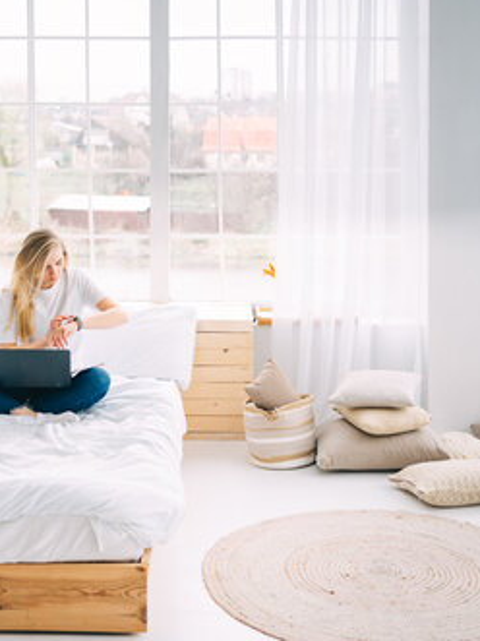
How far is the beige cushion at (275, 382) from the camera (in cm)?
478.1
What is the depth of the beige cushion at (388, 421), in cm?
461.7
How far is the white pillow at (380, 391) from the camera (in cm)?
468.4
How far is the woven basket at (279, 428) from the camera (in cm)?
470.3
